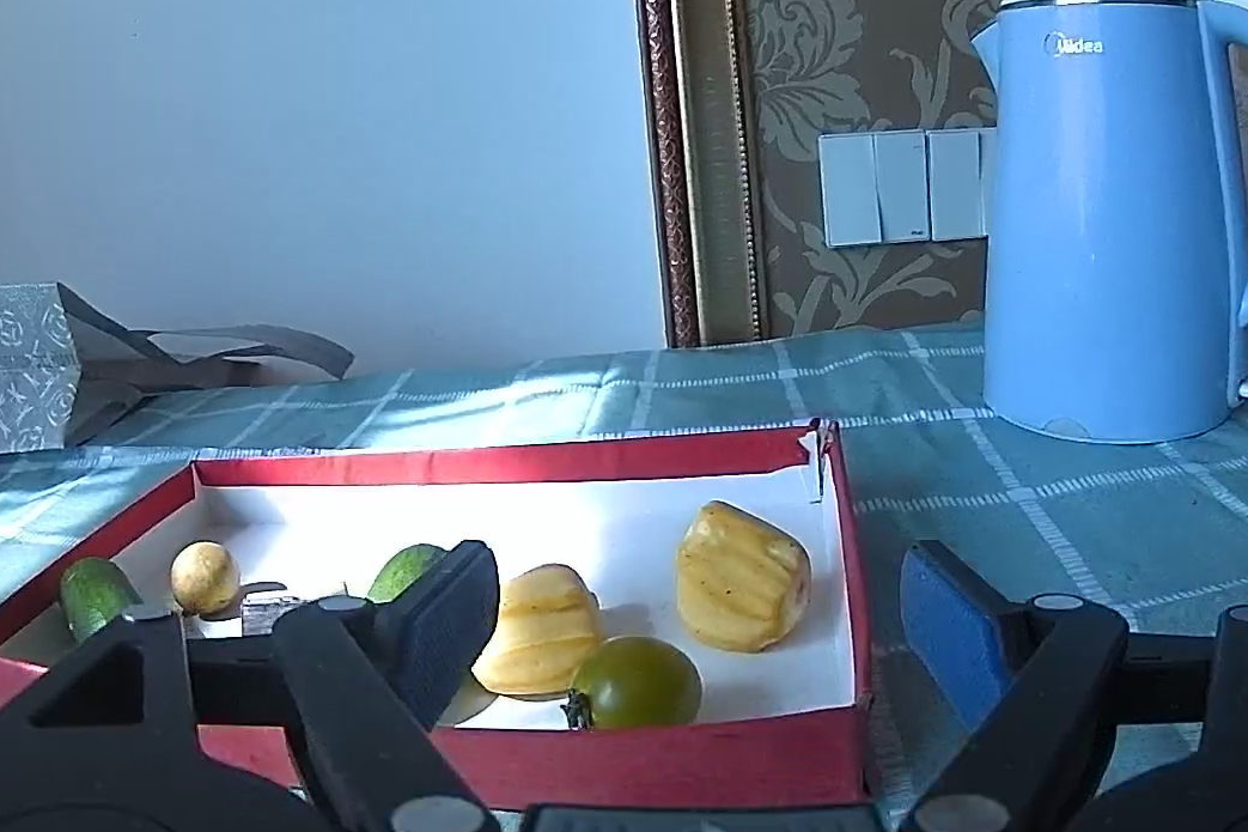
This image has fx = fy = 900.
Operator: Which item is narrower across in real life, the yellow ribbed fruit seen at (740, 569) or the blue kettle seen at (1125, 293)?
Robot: The yellow ribbed fruit
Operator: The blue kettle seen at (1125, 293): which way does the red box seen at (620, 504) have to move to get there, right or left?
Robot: Right
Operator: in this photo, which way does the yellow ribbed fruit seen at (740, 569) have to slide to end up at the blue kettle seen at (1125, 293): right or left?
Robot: Right
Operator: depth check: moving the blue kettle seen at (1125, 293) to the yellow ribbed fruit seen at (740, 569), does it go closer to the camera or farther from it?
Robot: Closer
